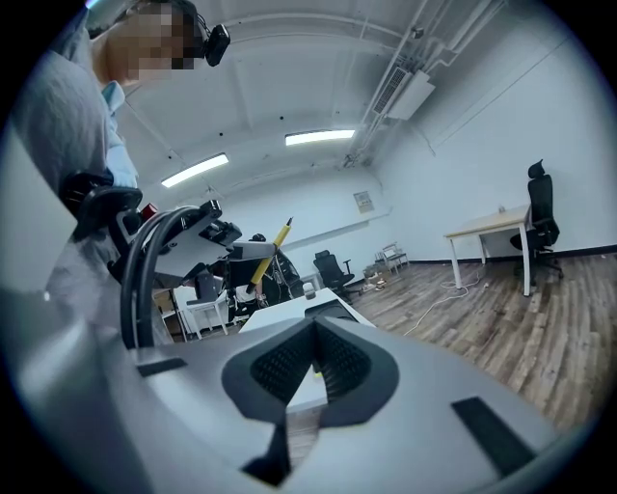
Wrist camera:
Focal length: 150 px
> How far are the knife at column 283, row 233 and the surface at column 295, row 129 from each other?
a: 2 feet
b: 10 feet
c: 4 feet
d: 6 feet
b: 10 feet
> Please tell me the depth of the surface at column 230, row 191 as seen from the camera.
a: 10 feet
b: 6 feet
a: 10 feet
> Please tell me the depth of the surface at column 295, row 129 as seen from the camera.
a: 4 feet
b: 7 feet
b: 7 feet
